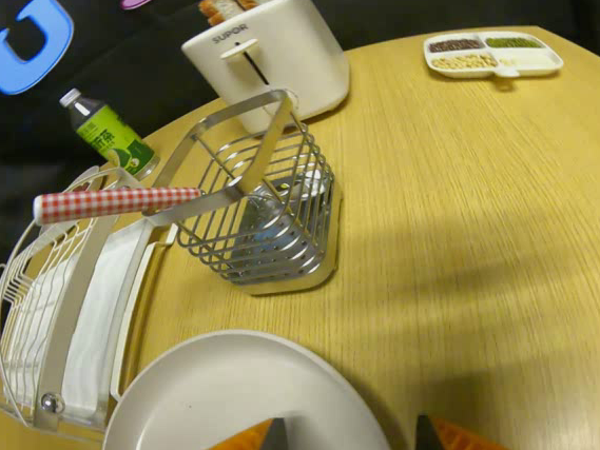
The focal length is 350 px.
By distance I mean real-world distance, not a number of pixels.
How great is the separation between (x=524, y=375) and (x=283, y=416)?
0.411 feet

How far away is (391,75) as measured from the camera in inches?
15.38

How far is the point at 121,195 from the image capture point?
15.5cm

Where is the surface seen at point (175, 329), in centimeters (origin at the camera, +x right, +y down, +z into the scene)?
(-10.5, 9.2, 25.8)

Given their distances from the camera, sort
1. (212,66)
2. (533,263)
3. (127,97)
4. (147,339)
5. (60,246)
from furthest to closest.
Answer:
1. (127,97)
2. (60,246)
3. (212,66)
4. (147,339)
5. (533,263)

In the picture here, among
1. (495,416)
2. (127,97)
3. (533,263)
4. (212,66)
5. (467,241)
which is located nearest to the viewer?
(495,416)

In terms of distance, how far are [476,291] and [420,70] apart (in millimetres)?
340

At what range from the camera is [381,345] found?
0.168 metres

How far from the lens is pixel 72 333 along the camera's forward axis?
19.6 centimetres

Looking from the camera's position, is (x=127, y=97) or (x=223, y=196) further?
(x=127, y=97)

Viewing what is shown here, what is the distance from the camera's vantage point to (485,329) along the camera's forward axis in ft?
0.480

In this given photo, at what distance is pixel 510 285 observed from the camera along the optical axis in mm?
155

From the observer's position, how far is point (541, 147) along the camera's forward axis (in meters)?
0.208

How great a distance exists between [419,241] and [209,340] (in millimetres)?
144

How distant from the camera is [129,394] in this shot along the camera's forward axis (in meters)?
0.187

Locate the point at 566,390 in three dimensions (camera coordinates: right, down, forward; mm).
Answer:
(120, 81, 104)

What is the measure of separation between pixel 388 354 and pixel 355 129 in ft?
0.810

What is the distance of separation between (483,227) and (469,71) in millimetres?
223

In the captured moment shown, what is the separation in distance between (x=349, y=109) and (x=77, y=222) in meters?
0.504

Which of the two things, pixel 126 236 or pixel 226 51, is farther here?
pixel 126 236

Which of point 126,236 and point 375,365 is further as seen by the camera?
point 126,236

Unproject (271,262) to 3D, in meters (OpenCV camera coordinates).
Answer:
(-0.017, 0.026, 0.206)

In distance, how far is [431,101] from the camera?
12.04 inches
